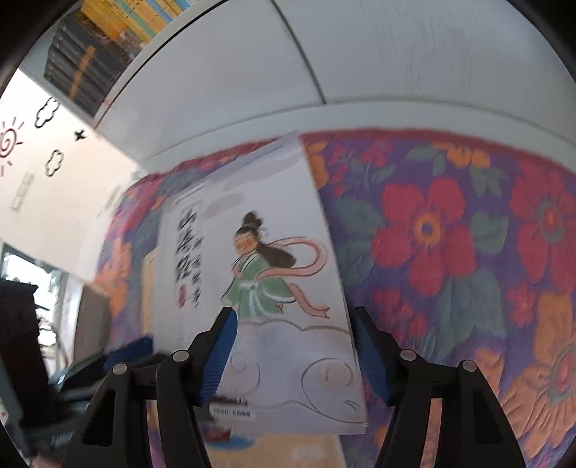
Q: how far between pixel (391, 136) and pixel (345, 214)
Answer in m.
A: It comes to 0.09 meters.
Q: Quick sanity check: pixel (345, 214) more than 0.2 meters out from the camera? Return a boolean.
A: False
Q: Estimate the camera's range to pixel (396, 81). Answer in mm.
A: Approximately 150 millimeters.
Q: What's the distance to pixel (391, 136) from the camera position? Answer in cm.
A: Depth: 16 centimeters.
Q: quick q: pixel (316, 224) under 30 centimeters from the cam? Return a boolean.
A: True
